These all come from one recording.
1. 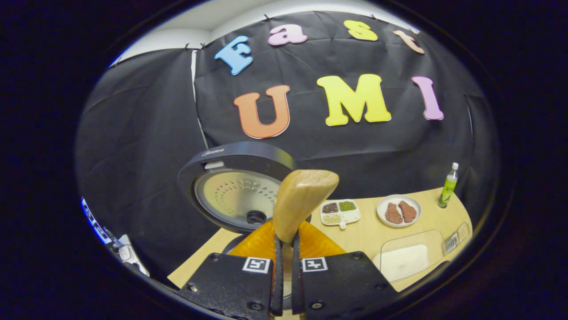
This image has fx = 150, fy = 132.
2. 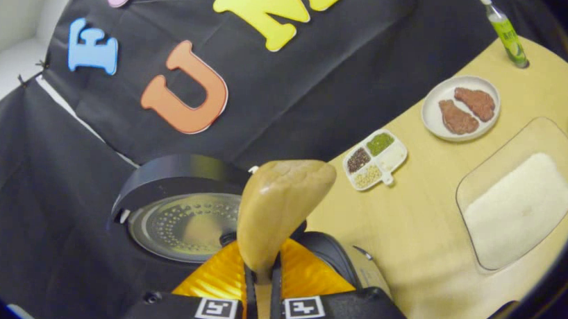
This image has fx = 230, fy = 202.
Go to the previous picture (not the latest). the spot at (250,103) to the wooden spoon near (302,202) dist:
743 millimeters
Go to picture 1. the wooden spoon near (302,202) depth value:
87 millimeters
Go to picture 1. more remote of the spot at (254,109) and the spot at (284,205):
the spot at (254,109)
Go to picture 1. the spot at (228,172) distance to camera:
170 millimeters
